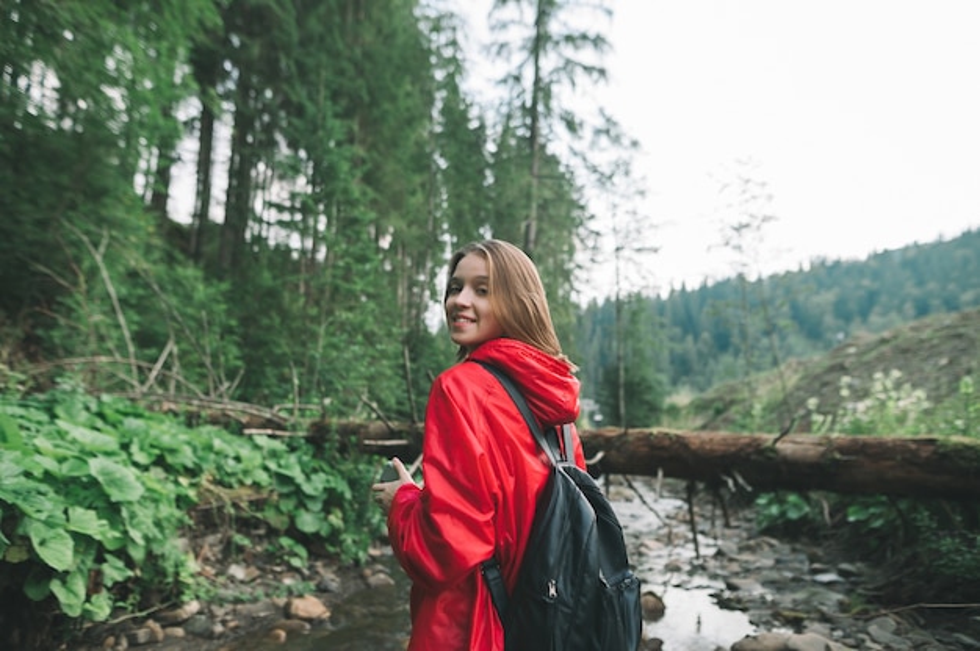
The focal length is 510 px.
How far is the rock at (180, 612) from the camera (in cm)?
348.6
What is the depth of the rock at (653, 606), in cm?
432.6
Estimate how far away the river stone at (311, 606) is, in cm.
399.0
